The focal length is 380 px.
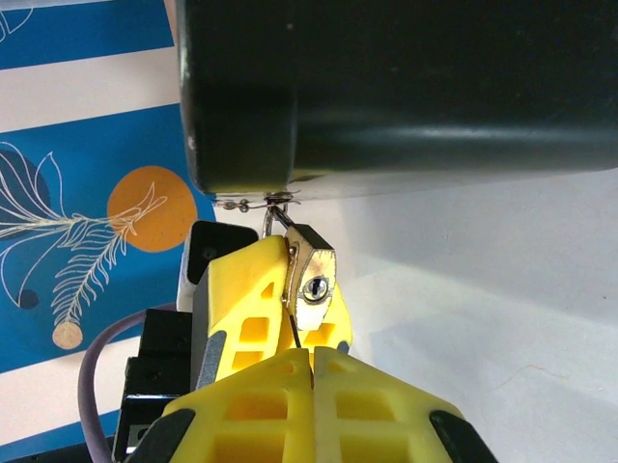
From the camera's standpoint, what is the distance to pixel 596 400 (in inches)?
5.24

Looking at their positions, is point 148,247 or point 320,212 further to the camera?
point 148,247

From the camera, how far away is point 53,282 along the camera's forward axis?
67.8 centimetres

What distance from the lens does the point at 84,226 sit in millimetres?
688

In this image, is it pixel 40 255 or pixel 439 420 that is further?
pixel 40 255

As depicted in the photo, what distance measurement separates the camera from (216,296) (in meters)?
0.137

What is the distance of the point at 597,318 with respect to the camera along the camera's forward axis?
125mm

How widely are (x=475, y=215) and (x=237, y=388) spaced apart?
0.142 m

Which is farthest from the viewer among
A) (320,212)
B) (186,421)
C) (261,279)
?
(320,212)

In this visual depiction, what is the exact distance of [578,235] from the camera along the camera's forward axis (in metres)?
0.124

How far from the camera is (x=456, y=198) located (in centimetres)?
18.6

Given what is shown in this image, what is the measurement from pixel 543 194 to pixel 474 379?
0.120 metres

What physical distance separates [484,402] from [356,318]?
0.209 metres

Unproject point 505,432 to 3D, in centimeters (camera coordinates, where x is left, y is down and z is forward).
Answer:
(-10.1, 10.2, 19.1)

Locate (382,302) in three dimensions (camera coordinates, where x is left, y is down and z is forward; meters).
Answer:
(-0.064, 0.060, 0.319)

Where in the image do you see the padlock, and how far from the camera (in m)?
(314, 275), 0.121 m

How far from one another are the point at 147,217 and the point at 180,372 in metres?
0.600

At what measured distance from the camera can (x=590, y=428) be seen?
0.138 meters

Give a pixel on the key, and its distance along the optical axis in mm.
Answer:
(291, 323), 134 mm
